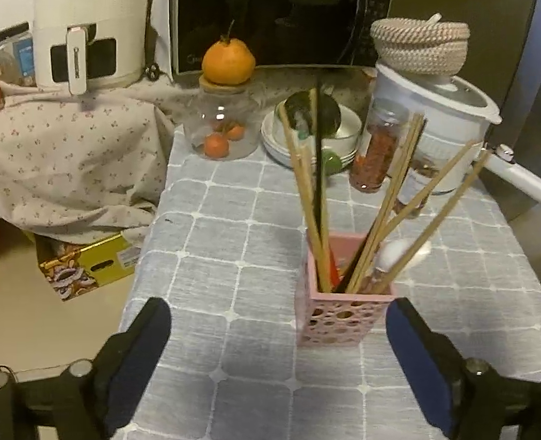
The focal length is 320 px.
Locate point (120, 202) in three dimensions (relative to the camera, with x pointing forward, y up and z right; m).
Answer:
(0.614, 0.037, -0.315)

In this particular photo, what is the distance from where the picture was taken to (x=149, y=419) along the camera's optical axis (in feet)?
0.76

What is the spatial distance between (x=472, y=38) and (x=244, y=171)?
0.62 meters

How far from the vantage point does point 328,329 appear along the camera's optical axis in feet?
0.93

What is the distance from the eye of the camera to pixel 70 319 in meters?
0.59

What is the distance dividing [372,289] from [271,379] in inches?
5.07

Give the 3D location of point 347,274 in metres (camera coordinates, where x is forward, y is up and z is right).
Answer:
(0.295, -0.052, 0.074)

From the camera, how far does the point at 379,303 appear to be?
250mm

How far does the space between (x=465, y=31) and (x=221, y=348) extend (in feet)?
1.85

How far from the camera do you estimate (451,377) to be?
0.07 meters

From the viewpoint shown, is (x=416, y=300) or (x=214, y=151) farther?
(x=214, y=151)

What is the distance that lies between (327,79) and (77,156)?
1.781 feet

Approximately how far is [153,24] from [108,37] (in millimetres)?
101

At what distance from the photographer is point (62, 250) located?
59.8cm

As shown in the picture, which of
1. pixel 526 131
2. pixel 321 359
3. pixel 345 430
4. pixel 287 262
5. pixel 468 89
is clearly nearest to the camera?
pixel 345 430

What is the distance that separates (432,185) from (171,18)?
460mm

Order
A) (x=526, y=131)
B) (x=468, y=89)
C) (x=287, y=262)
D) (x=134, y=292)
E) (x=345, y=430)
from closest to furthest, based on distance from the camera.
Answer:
(x=345, y=430) < (x=134, y=292) < (x=287, y=262) < (x=468, y=89) < (x=526, y=131)

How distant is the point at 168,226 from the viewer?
1.326 feet

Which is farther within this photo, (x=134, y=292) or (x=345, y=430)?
(x=134, y=292)

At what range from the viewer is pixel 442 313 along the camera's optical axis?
1.128 ft

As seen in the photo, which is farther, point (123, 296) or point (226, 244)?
point (123, 296)

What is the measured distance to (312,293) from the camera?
9.42 inches

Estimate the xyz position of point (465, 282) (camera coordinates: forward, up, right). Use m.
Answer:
(0.380, -0.088, 0.273)
